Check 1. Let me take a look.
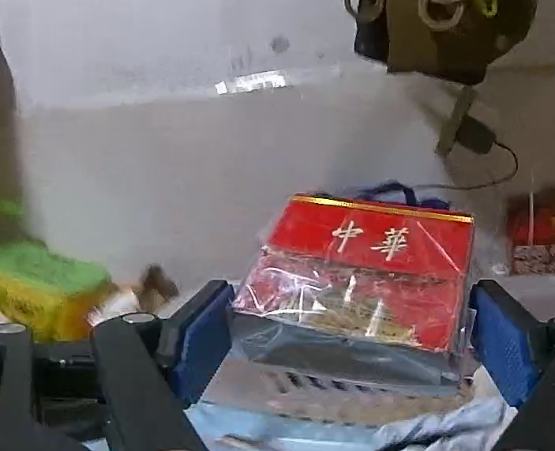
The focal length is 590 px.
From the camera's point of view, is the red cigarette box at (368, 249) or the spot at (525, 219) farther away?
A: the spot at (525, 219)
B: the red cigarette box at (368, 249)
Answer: A
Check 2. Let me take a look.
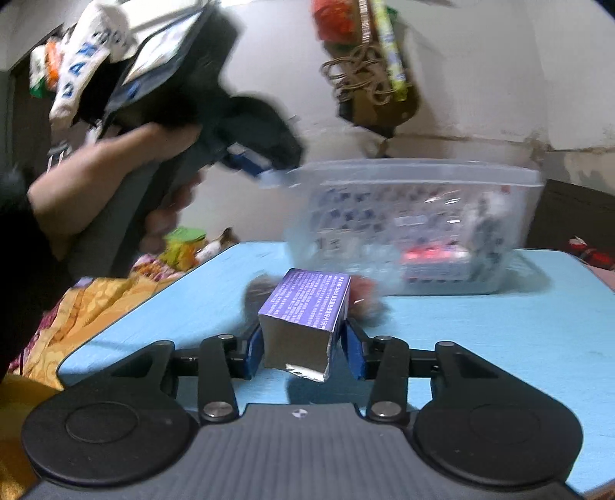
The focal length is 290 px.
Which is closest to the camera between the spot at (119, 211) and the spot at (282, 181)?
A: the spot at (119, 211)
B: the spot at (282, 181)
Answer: A
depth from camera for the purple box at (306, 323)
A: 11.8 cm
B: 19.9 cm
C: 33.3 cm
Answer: A
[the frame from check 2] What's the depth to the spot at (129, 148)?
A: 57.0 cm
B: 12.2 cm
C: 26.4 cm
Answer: B
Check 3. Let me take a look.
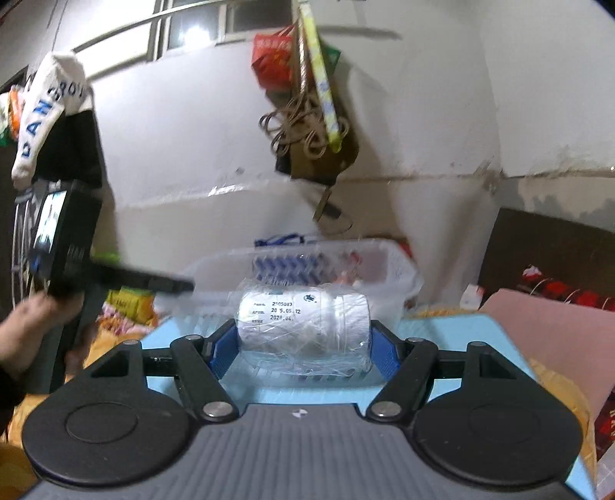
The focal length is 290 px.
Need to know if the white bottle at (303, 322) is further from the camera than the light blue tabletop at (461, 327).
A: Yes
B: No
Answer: B
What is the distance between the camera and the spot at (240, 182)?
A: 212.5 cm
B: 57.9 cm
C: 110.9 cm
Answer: C
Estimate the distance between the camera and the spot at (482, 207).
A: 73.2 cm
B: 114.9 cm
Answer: B
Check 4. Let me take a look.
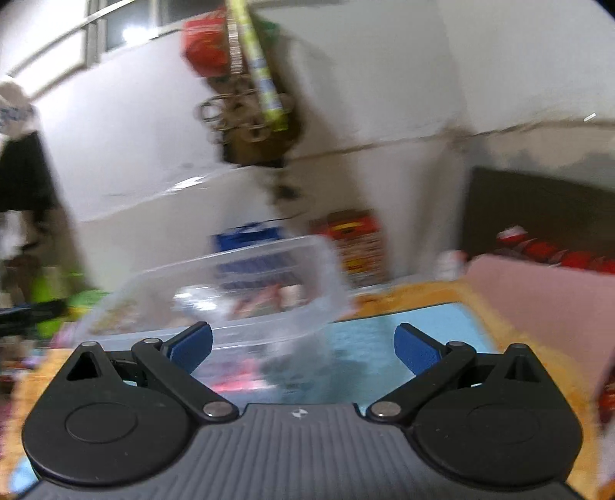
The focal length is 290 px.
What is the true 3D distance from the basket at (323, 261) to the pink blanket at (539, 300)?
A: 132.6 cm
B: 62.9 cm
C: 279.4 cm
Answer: B
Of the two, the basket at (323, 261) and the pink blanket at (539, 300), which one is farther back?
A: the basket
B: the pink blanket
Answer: B
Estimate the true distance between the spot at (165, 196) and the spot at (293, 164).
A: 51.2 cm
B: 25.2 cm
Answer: A
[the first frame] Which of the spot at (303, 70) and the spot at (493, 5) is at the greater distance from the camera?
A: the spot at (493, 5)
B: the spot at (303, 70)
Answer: B
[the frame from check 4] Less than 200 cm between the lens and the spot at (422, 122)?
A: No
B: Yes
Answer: B
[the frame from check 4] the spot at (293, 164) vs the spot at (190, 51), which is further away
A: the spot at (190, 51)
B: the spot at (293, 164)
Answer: B
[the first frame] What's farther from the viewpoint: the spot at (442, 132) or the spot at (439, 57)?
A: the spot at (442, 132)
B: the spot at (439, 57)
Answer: A
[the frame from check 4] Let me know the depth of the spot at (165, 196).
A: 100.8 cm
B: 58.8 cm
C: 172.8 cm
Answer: A
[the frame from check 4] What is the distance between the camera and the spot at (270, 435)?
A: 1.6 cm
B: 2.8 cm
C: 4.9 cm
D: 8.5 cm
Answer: C
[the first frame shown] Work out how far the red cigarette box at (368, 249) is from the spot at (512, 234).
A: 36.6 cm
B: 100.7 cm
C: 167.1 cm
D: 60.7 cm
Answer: B
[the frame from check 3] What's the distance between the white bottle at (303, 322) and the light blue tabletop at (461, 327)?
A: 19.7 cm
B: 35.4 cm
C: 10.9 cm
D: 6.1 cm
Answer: B
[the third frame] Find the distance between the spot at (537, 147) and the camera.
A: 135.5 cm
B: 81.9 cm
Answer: B
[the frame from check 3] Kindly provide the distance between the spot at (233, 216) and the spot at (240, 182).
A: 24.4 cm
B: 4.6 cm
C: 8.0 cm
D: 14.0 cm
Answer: D
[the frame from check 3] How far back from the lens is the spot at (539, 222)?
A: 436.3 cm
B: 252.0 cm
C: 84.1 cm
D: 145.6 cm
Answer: C
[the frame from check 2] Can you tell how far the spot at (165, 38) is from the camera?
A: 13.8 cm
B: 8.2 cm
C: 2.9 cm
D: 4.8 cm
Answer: A
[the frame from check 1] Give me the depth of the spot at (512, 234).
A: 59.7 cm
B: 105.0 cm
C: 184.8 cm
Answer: B
